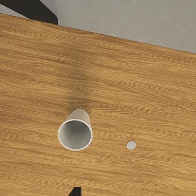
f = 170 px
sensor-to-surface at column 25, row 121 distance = 414 mm
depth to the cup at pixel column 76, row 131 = 395 mm
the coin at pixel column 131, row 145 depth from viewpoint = 431 mm
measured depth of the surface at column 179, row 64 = 382 mm
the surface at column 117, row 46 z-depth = 371 mm
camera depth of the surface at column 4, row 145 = 429 mm
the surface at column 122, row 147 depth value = 435 mm
